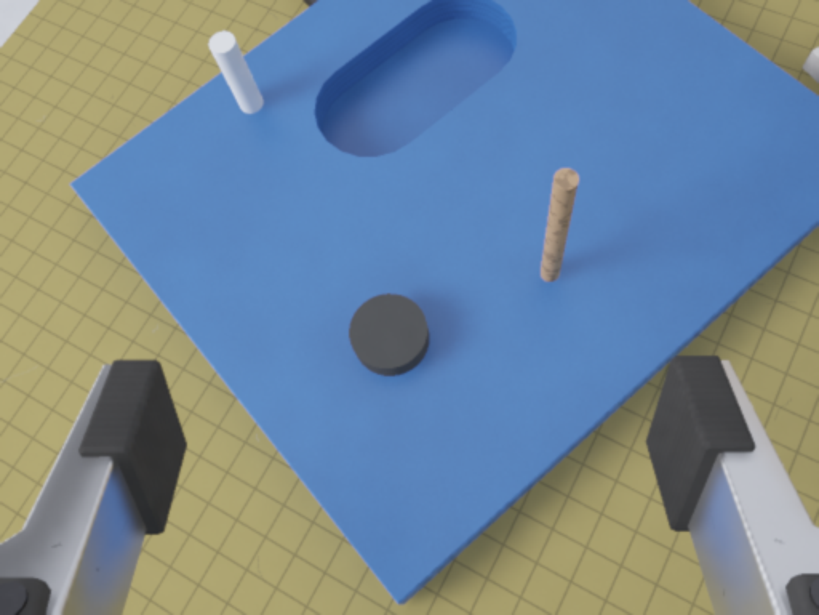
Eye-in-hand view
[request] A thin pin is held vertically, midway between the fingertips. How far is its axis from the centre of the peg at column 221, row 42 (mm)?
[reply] 132 millimetres
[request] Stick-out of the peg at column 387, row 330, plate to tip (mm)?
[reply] 8 millimetres
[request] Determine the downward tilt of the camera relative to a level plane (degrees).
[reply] 69 degrees
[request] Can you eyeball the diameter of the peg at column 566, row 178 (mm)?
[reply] 5 millimetres
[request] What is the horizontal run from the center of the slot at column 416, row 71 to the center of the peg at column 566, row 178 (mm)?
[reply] 79 millimetres
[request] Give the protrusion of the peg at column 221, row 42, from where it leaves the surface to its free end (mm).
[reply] 29 millimetres
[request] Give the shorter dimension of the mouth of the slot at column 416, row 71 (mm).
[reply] 37 millimetres
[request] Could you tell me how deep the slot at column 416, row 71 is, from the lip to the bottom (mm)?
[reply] 12 millimetres
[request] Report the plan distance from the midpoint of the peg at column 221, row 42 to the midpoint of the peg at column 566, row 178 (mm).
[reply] 109 millimetres
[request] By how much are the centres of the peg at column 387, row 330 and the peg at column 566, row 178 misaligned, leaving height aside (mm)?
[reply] 48 millimetres
